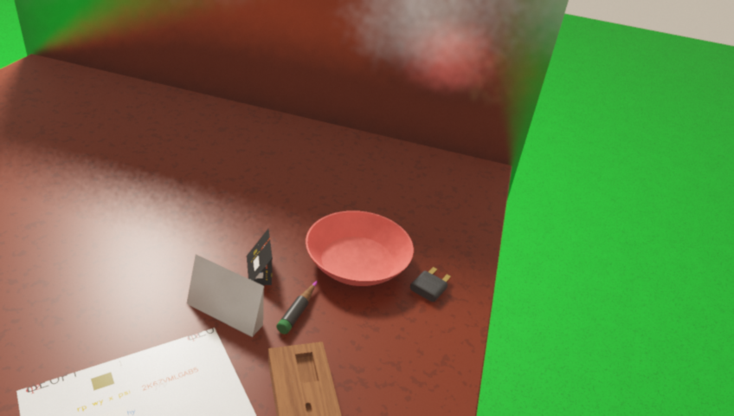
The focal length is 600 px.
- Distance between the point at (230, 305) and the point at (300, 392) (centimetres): 15
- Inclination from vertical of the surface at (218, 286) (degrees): 19
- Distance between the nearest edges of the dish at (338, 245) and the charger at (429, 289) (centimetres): 2
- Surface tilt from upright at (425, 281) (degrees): 90
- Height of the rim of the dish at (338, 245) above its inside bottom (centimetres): 3
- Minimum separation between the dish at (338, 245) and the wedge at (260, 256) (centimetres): 5
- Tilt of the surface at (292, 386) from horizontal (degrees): 0
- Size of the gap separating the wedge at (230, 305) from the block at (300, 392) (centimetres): 4
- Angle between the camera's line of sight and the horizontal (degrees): 36
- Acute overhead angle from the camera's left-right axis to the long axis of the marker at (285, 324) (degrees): 68
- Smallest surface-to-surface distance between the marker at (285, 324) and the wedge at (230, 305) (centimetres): 2
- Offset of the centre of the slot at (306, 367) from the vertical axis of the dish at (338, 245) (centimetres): 22
